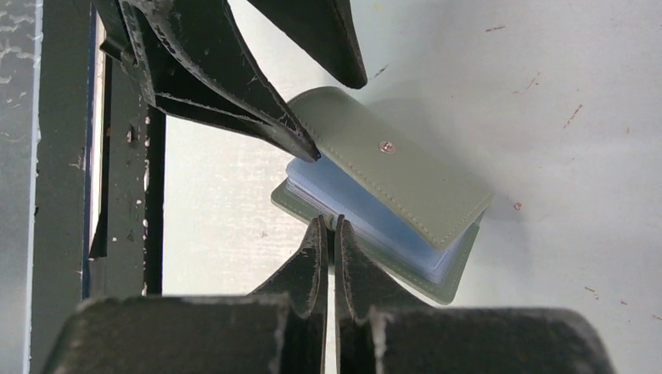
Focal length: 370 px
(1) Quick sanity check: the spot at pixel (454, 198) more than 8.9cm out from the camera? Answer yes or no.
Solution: yes
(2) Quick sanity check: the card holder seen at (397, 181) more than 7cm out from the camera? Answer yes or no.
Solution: yes
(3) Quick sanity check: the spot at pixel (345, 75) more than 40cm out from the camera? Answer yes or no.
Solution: no
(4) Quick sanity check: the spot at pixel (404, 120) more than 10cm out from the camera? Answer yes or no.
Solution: yes
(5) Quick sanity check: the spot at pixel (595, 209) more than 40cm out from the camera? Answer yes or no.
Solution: no
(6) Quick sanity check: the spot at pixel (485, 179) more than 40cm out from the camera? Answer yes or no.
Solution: no
